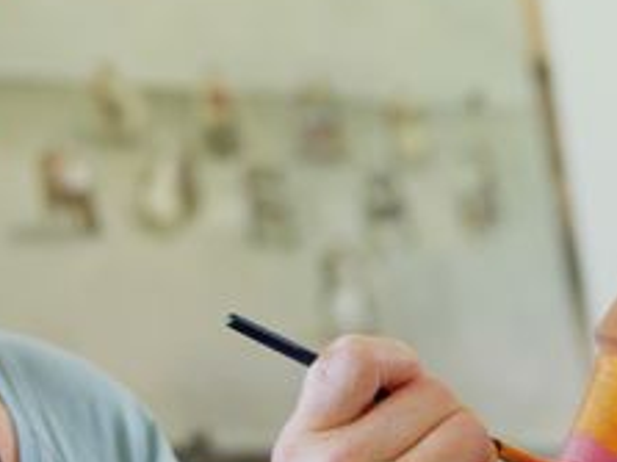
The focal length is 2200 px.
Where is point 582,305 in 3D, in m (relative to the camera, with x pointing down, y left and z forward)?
(0.10, -0.36, 2.87)

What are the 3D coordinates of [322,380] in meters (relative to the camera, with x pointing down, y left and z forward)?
(0.08, -0.01, 1.14)

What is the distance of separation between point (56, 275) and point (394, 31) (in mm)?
624

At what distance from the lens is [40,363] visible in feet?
5.07

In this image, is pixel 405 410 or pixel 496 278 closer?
pixel 405 410

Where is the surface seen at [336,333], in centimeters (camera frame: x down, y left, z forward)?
(12, -3, 266)

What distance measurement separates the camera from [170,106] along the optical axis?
99.4 inches

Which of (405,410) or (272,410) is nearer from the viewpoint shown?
(405,410)

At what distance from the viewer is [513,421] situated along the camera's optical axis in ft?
9.12

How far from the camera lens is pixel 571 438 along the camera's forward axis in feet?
3.85

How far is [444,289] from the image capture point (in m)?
2.75

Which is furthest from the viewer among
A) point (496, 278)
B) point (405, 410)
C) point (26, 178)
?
point (496, 278)

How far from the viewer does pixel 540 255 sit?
2851 mm

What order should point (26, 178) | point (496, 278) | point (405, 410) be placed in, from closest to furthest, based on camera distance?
point (405, 410) < point (26, 178) < point (496, 278)

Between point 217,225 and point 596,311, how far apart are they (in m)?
0.65

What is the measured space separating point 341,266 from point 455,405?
1.50 metres

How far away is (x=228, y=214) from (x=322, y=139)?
0.18 m

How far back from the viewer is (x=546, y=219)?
9.43 ft

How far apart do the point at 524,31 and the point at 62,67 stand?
74 cm

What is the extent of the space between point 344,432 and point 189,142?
1.43m

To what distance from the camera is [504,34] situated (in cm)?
288

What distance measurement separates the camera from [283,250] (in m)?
2.61
